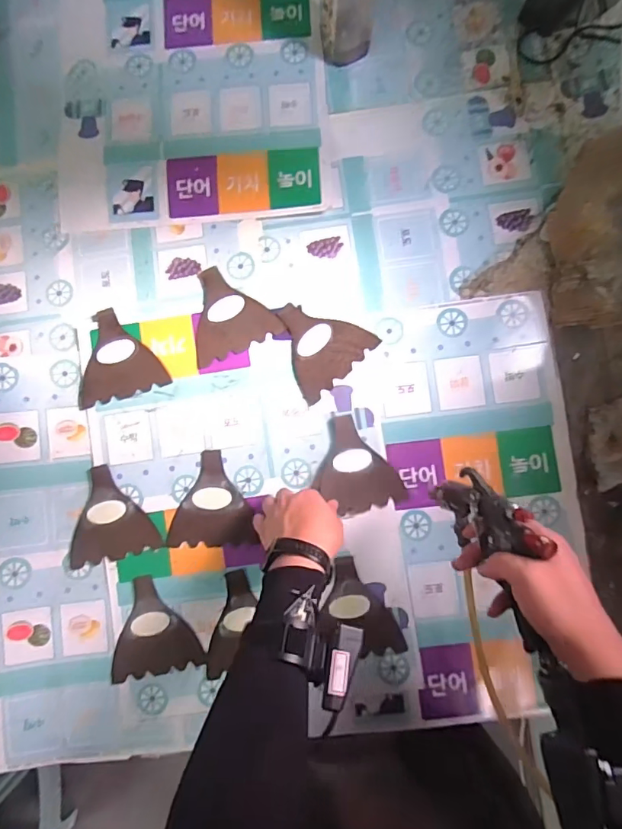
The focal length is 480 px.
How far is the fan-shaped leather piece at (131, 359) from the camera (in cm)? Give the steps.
Endpoints: (107, 308), (107, 402)
Real size ≈ 12.4 cm
Size in pixels = 402 − 308 = 94 px
Distance from the camera = focal length × real size / size in pixels = 480 × 12.4 / 94 = 63.3 cm
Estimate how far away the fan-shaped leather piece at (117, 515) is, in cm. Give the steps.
Endpoints: (95, 465), (95, 565)
Real size ≈ 12.7 cm
Size in pixels = 565 − 465 = 100 px
Distance from the camera = focal length × real size / size in pixels = 480 × 12.7 / 100 = 61.0 cm
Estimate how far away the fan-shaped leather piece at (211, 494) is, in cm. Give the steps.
Endpoints: (212, 449), (212, 547)
Real size ≈ 12.7 cm
Size in pixels = 547 − 449 = 98 px
Distance from the camera = focal length × real size / size in pixels = 480 × 12.7 / 98 = 62.2 cm
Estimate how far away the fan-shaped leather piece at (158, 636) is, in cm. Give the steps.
Endpoints: (143, 575), (143, 677)
Real size ≈ 12.8 cm
Size in pixels = 677 − 575 = 102 px
Distance from the camera = focal length × real size / size in pixels = 480 × 12.8 / 102 = 60.2 cm
